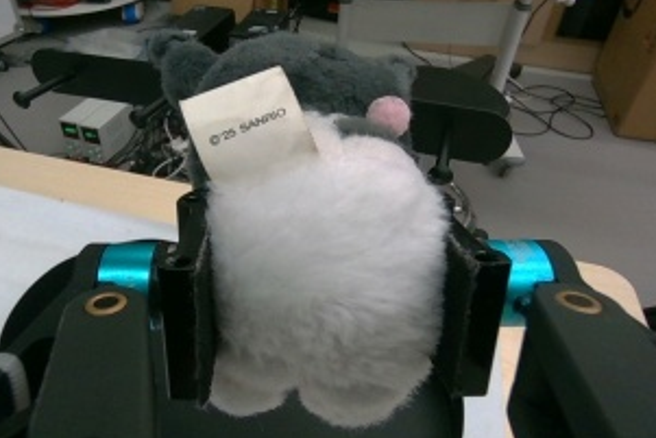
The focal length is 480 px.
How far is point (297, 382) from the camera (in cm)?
8.9
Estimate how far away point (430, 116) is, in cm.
20.3
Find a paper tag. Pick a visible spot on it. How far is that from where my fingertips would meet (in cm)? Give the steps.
Where the fingertips would meet: at (298, 231), depth ≈ 11.2 cm
Paper tag: at (249, 125), depth ≈ 9.0 cm
Forward = object depth - fingertip depth = 9.0 - 11.2 = -2.2 cm
Right of the fingertips ≈ -1.1 cm
Down from the fingertips ≈ -2.2 cm
Distance = sqrt(forward^2 + right^2 + down^2) = sqrt((-2.2)^2 + (-1.1)^2 + (-2.2)^2) = 3.3 cm
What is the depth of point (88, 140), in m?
1.630
